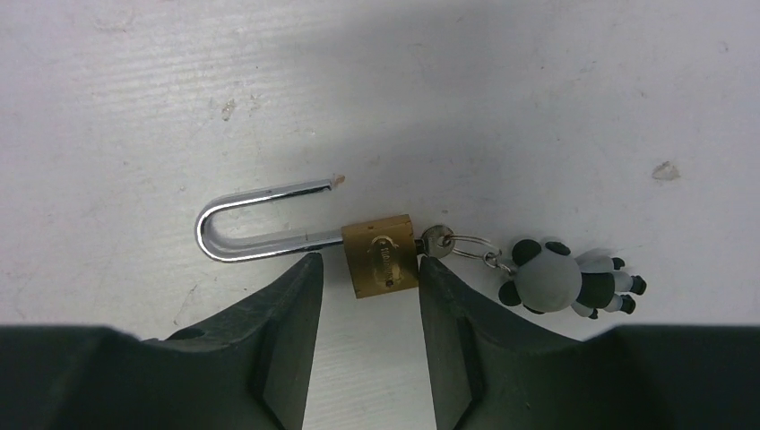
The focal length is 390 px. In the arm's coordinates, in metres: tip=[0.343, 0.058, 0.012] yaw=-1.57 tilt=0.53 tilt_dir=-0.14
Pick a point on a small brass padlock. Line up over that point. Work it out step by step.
Small brass padlock: pixel (378, 241)
Spot straight below the gripper: (369, 260)
Offset right in the picture ≈ 0.003 m
Offset up in the picture ≈ 0.008 m
Picture right, in the arm's axes = (cos(yaw), sin(yaw)) = (cos(-1.57), sin(-1.57)) = (0.001, -1.000)
Picture up, in the arm's axes = (-sin(yaw), cos(yaw)) = (1.000, 0.001)
Move = offset right * picture right + offset up * picture up = 0.003 * (0.001, -1.000) + 0.008 * (1.000, 0.001) = (0.008, -0.003) m
Target = tip + move = (0.343, 0.058) + (0.008, -0.003) = (0.351, 0.055) m
Length of the move = sqrt(0.008^2 + (-0.003)^2) = 0.009 m
Lined up to begin with (within 0.02 m)? 0.009 < 0.02, so yes
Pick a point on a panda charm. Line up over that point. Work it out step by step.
Panda charm: pixel (555, 282)
Spot straight below the gripper: (369, 260)
Offset right in the picture ≈ 0.074 m
Offset up in the picture ≈ -0.010 m
Picture right, in the arm's axes = (cos(yaw), sin(yaw)) = (cos(-1.57), sin(-1.57)) = (0.001, -1.000)
Picture up, in the arm's axes = (-sin(yaw), cos(yaw)) = (1.000, 0.001)
Move = offset right * picture right + offset up * picture up = 0.074 * (0.001, -1.000) + (-0.010) * (1.000, 0.001) = (-0.010, -0.074) m
Target = tip + move = (0.343, 0.058) + (-0.010, -0.074) = (0.333, -0.016) m
Length of the move = sqrt((-0.010)^2 + (-0.074)^2) = 0.075 m
Lined up to begin with (within 0.02 m)? 0.075 >= 0.02, so no
